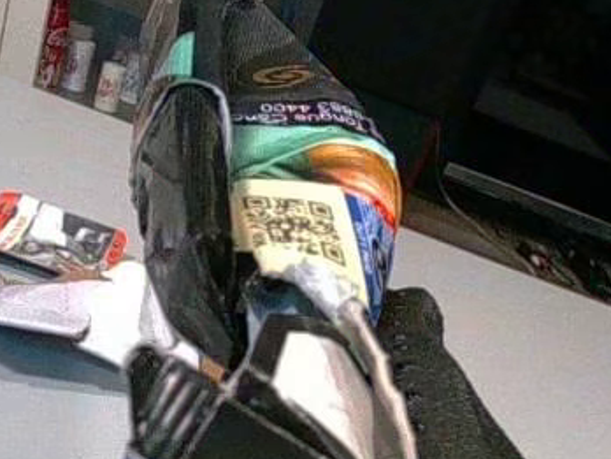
straight-line distance the surface at [237, 57] to the crumpled wrapper seen at [246, 148] ... 1.1in
straight-line distance the surface at [478, 403] to the surface at [308, 317] ... 0.9in
straight-line distance the surface at [290, 101] to the surface at [408, 401] ... 2.0in
straight-line distance the surface at [51, 451] to the surface at [329, 347] ... 9.4in
camera-to-crumpled wrapper seen at [246, 148] distance ... 3.5in
distance camera to the surface at [51, 451] ... 10.6in
viewer distance to the surface at [329, 347] ... 2.6in
